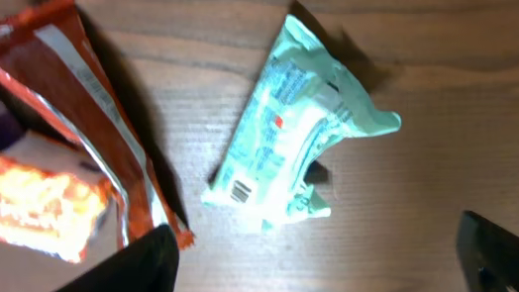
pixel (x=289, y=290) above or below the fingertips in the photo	Below
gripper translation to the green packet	Right by 0.0 inches, then up by 0.5 inches, then forward by 3.0 inches
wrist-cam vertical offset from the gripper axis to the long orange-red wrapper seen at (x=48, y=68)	Up by 1.4 inches
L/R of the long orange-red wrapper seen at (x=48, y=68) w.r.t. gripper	Left
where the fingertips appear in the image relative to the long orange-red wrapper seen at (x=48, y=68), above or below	Below
